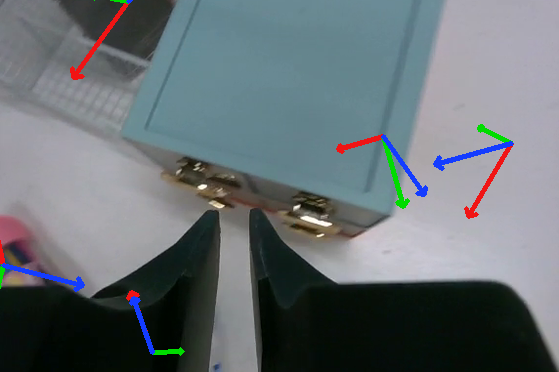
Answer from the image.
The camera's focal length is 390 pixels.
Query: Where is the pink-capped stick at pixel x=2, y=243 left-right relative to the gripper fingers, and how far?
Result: Maybe 21.1 cm left.
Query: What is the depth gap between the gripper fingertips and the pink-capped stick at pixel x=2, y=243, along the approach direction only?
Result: About 8.6 cm.
